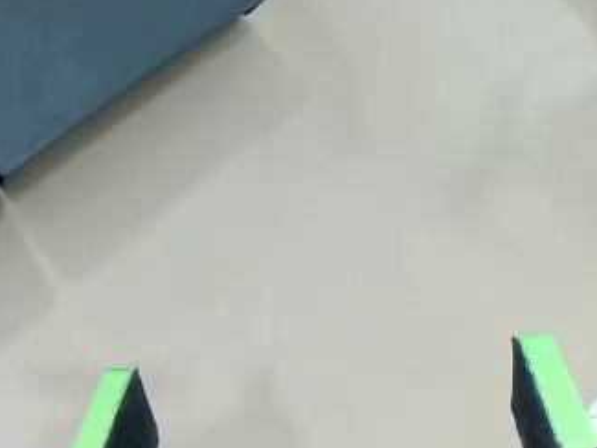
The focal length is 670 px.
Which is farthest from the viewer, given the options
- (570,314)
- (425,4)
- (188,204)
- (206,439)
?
(425,4)

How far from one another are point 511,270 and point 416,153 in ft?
0.380

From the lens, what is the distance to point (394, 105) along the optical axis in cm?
50.1

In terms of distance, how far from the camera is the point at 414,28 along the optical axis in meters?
0.523

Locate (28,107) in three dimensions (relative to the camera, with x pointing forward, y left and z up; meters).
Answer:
(0.373, 0.162, 0.068)

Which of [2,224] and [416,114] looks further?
[416,114]

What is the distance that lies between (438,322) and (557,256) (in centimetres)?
11.9

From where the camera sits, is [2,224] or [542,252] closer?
[2,224]

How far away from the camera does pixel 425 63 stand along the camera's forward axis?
51.6 centimetres

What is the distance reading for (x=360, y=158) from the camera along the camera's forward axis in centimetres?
48.5

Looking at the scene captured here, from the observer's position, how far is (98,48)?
1.280ft

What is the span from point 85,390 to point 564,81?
458 mm

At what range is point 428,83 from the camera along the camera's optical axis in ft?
1.684

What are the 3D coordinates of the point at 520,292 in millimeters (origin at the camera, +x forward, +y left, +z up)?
(487, -168, -54)

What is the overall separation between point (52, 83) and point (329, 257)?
0.218 meters

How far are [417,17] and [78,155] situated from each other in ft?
0.956

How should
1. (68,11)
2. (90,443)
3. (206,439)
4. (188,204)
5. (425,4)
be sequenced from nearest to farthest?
(90,443)
(68,11)
(206,439)
(188,204)
(425,4)

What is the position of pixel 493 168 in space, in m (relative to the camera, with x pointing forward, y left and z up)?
(0.508, -0.153, 0.043)

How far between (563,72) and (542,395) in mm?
498

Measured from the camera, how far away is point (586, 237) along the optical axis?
512mm

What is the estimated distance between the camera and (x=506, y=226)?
1.635ft

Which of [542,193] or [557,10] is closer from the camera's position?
[542,193]

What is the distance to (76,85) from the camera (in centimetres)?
38.5
